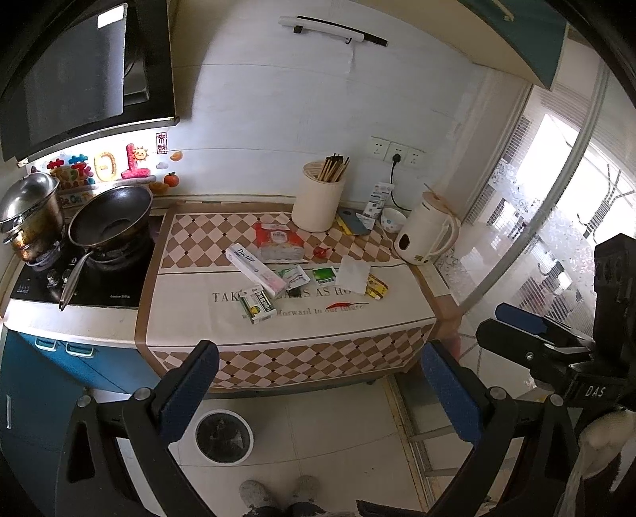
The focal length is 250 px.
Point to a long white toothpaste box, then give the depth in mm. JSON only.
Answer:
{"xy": [255, 271], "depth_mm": 641}

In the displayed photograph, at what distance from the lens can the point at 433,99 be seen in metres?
0.67

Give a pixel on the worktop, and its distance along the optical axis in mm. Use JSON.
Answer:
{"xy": [286, 322], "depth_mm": 587}

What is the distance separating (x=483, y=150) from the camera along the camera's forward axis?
65.9 cm

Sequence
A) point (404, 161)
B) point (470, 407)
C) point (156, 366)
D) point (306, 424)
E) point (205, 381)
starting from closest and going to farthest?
point (470, 407)
point (205, 381)
point (156, 366)
point (404, 161)
point (306, 424)

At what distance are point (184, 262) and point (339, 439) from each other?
1102 mm

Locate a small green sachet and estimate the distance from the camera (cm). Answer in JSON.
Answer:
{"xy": [295, 276], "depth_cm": 68.8}

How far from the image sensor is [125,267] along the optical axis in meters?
0.55

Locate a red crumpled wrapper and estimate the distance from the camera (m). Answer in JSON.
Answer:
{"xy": [321, 251], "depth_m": 0.790}

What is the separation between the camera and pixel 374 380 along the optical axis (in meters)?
1.31

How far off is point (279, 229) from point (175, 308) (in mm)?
433

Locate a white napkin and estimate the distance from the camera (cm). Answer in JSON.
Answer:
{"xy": [353, 273], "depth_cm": 72.1}

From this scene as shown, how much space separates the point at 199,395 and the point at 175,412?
0.063 ft

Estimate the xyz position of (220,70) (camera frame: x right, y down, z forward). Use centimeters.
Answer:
(-28.9, -58.0, 49.2)

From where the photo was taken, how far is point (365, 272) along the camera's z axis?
73.5cm

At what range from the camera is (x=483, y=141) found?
2.096 feet

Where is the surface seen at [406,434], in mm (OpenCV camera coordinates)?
(491, 934, 1085)

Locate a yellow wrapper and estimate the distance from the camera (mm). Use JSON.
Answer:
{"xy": [376, 287], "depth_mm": 716}

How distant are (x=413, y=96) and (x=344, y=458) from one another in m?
1.62

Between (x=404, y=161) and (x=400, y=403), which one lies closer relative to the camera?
(x=404, y=161)

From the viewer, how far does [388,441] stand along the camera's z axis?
3.481ft

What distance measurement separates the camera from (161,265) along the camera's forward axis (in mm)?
600

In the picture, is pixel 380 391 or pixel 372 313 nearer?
pixel 372 313
